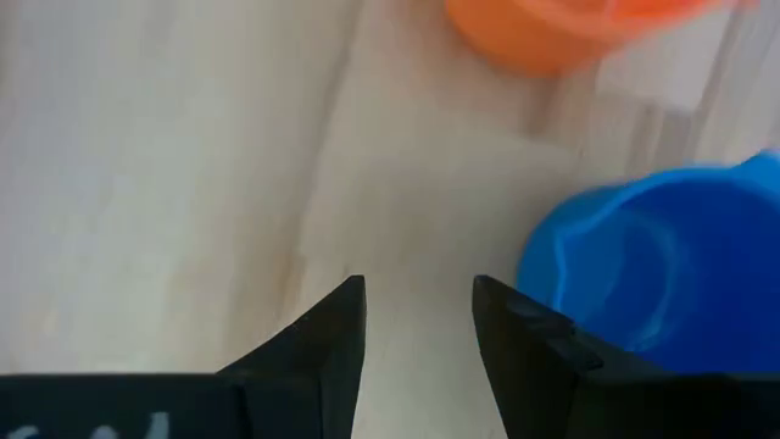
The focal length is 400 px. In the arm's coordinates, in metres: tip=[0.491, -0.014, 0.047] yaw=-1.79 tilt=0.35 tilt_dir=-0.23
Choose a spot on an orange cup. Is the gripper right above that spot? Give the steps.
Orange cup: at (540, 37)
Going straight down, the gripper lands at: (412, 269)
Offset right in the image ≈ 0.035 m
Offset up in the image ≈ 0.076 m
Image right, in the arm's axes = (cos(yaw), sin(yaw)) = (cos(-1.79), sin(-1.79)) = (-0.217, -0.976)
Image up, in the arm's axes = (-sin(yaw), cos(yaw)) = (0.976, -0.217)
Move = offset right × image right + offset up × image up = 0.035 × (-0.217, -0.976) + 0.076 × (0.976, -0.217) = (0.067, -0.051) m
Goal = tip + move = (0.491, -0.014) + (0.067, -0.051) = (0.558, -0.065) m
Length of the move = √(0.067² + (-0.051)²) = 0.084 m
Lined up (within 0.02 m)? 0.084 ≥ 0.02, so no
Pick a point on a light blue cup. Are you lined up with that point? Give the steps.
Light blue cup: at (651, 261)
Going straight down, the gripper lands at: (412, 269)
Offset right in the image ≈ 0.090 m
Offset up in the image ≈ 0.005 m
Image right, in the arm's axes = (cos(yaw), sin(yaw)) = (cos(-1.79), sin(-1.79)) = (-0.217, -0.976)
Image up, in the arm's axes = (-sin(yaw), cos(yaw)) = (0.976, -0.217)
Move = offset right × image right + offset up × image up = 0.090 × (-0.217, -0.976) + 0.005 × (0.976, -0.217) = (-0.015, -0.089) m
Goal = tip + move = (0.491, -0.014) + (-0.015, -0.089) = (0.476, -0.103) m
Length of the move = √((-0.015)² + (-0.089)²) = 0.090 m
Lined up (within 0.02 m)? 0.090 ≥ 0.02, so no
